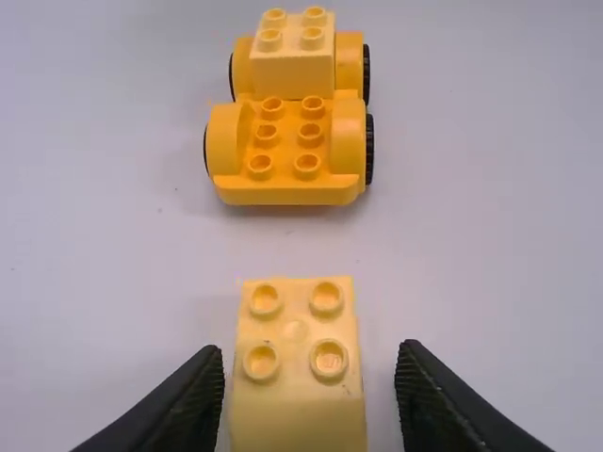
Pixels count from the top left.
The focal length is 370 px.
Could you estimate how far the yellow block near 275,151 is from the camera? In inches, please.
Around 5.3 inches.
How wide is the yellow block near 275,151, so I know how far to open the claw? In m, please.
That'd be about 0.054 meters.
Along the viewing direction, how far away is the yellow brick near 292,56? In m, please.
Maybe 0.137 meters.
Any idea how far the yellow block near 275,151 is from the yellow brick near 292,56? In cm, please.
Estimated: 3.7 centimeters.
